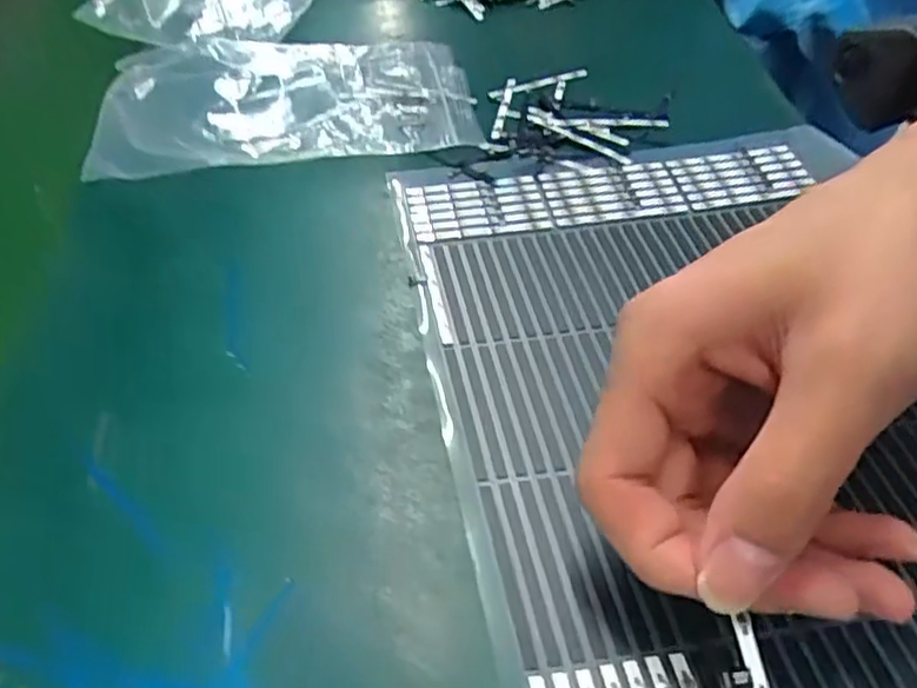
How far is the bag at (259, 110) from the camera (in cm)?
37.9
